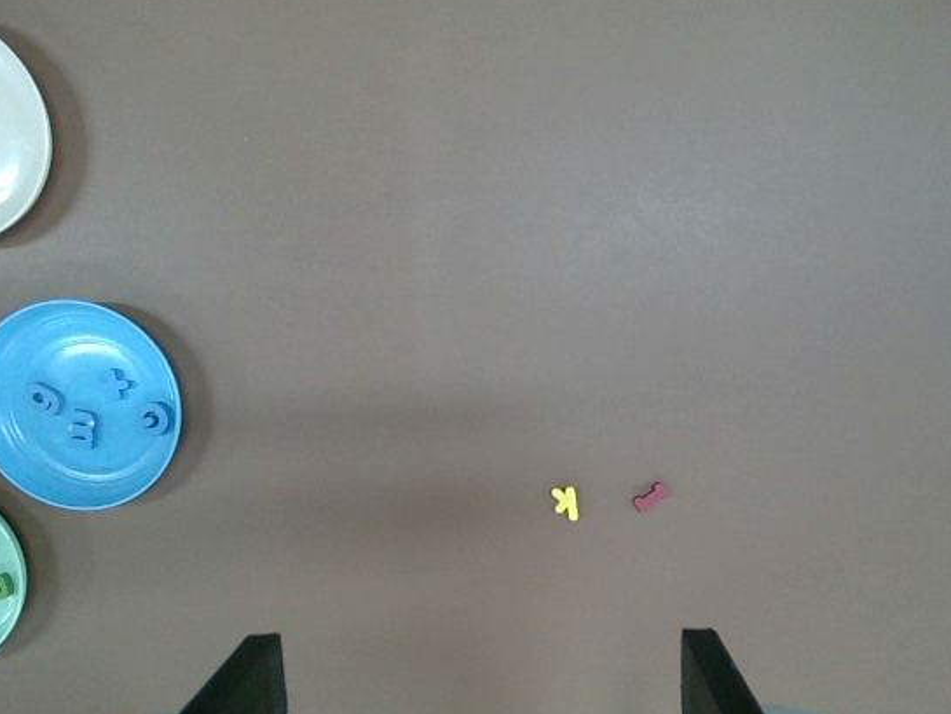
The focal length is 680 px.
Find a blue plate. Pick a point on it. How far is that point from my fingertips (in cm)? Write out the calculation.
Where the fingertips would meet: pixel (482, 643), depth ≈ 16.4 cm
Blue plate: pixel (75, 404), depth ≈ 63.8 cm
Ahead = object depth − fingertip depth = 63.8 − 16.4 = 47.4 cm
Right of the fingertips ≈ -42.0 cm
Down from the fingertips ≈ -5.3 cm
Distance = √(ahead² + right² + down²) = √(47.4² + (-42.0)² + (-5.3)²) = 63.6 cm
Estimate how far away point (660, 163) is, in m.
0.607
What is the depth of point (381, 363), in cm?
63.7
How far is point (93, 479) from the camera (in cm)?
64.5
